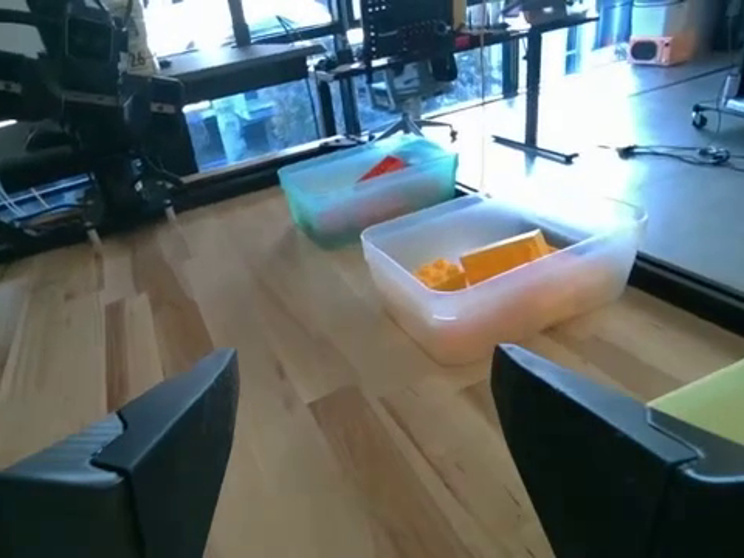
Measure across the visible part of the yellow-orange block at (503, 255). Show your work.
Physical size: about 6.5 cm
Edges: (465, 271), (545, 239)
Size in pixels = sqrt((545 - 465)^2 + (271 - 239)^2) = 86 px
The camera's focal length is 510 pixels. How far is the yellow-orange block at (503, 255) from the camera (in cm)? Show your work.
Distance from the camera = focal length * physical size / size in pixels = 510 * 6.5 / 86 = 38.5 cm
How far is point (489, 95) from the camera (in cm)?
347.6
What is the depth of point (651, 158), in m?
2.762
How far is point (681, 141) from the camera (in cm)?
276.6
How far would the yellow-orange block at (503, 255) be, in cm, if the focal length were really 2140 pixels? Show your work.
Distance from the camera = focal length * physical size / size in pixels = 2140 * 6.5 / 86 = 161.7 cm
